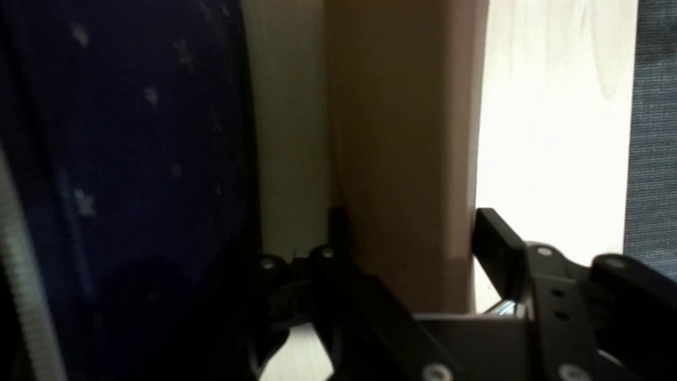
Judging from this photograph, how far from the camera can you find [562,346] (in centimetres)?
7.6

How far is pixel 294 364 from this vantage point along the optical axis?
197 millimetres

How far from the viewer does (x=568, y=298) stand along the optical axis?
95mm

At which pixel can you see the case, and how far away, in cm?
(396, 133), 14.1 cm

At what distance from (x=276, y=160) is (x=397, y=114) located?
0.213ft

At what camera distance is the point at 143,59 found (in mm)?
84

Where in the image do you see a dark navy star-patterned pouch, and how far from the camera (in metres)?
(143, 133), 0.082 metres

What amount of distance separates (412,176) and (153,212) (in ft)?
0.294

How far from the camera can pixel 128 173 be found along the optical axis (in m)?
0.077

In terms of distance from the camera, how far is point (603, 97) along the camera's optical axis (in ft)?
0.621

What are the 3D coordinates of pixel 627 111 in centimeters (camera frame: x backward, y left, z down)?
(-19.2, -14.2, -4.0)

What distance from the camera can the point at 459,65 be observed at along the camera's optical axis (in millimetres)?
130

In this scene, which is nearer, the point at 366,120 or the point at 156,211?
the point at 156,211

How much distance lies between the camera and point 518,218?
0.195 m

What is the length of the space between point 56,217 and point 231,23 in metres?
0.115

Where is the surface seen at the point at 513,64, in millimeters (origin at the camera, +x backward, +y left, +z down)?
(-182, -81, -60)

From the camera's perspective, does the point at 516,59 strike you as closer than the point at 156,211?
No

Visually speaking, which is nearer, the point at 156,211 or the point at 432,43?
the point at 156,211

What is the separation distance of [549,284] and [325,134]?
0.111m
